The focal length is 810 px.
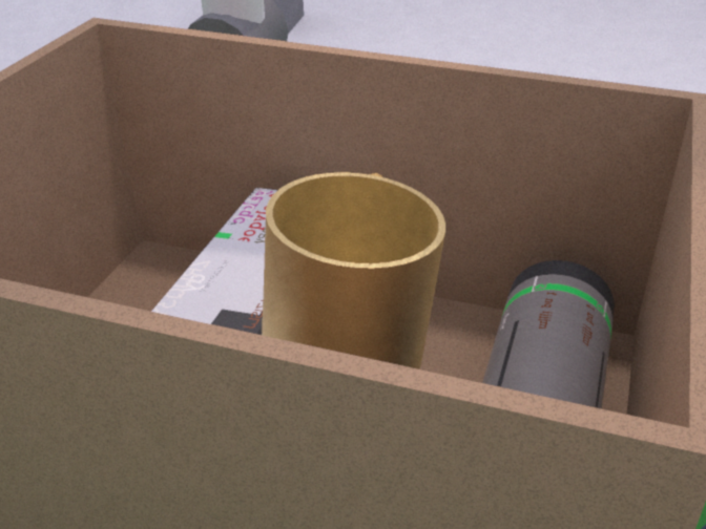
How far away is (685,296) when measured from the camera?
30.5 centimetres

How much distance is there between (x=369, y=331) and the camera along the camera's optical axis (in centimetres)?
34.7

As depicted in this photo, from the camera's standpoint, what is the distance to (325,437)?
0.932ft

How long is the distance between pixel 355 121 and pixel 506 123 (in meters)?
0.094

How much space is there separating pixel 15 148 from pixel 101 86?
8.7 cm

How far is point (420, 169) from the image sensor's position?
50.4 centimetres

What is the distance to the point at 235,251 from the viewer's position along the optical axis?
18.64 inches

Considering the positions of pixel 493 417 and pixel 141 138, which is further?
pixel 141 138

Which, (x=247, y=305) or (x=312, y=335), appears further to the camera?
(x=247, y=305)

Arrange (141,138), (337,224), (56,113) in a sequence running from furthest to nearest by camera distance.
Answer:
(141,138)
(56,113)
(337,224)

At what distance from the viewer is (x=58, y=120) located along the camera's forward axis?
503mm

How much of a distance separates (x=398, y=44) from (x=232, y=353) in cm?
268.0

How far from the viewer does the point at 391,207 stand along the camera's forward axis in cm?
39.4

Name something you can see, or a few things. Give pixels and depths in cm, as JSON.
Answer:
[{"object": "mug", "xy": [350, 292], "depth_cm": 33.4}]

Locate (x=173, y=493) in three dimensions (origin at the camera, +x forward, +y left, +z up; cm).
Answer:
(33.7, 7.4, -9.4)

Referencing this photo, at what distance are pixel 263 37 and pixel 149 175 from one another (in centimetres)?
16.3

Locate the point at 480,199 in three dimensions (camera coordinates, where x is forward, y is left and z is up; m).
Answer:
(0.502, -0.079, 0.040)

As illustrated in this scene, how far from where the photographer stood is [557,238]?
49.9cm
